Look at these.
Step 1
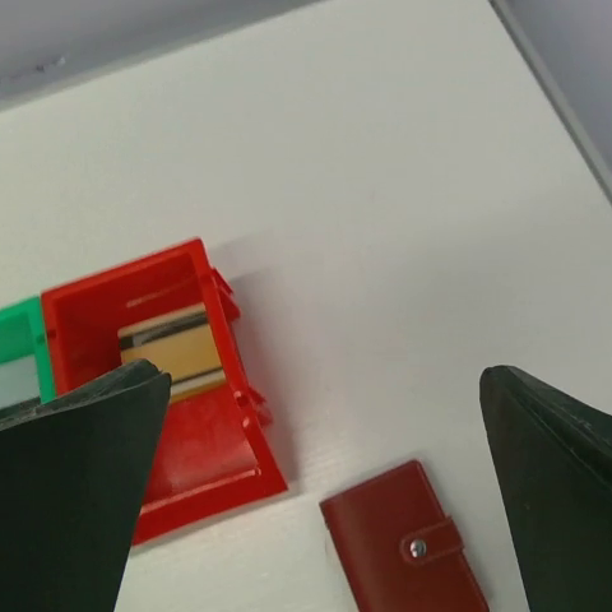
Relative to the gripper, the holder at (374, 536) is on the right.
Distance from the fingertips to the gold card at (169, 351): 30 centimeters.
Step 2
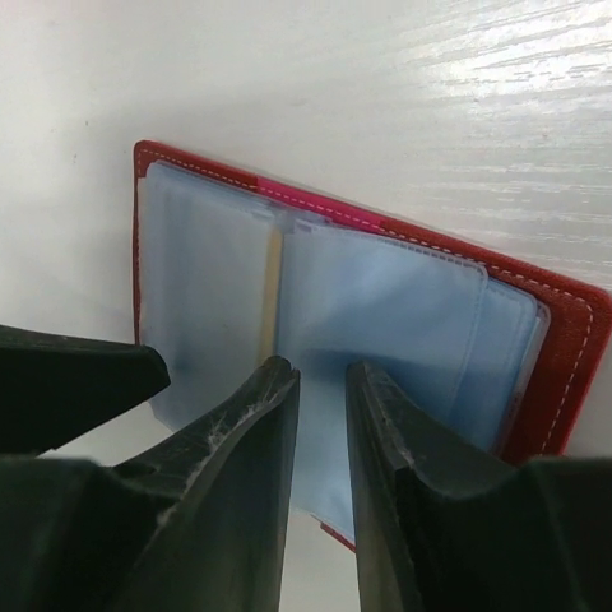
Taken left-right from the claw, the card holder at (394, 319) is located 2 centimeters right.
